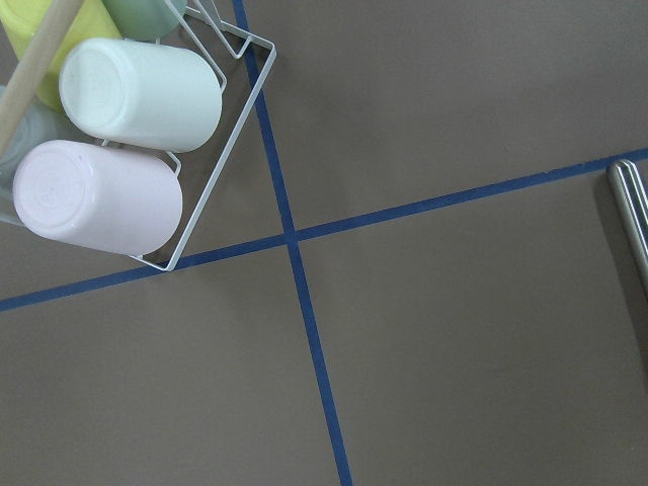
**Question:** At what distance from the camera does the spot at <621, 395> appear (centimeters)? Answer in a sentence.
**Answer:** The z-distance from the camera to the spot at <621, 395> is 39.8 cm.

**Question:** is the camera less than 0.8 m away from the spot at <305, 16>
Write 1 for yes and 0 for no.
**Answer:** 1

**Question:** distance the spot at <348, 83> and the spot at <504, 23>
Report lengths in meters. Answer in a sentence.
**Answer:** The Euclidean distance from the spot at <348, 83> to the spot at <504, 23> measures 0.154 m.

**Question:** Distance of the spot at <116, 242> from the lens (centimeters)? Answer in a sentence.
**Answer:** Seen from the camera, the spot at <116, 242> lies at a depth of 30.1 cm.

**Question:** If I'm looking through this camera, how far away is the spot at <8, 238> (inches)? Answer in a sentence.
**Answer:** The camera is separated from the spot at <8, 238> by 16.9 in.

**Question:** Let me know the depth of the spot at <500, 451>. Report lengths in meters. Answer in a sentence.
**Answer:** The spot at <500, 451> appears at a camera distance of 0.398 m.

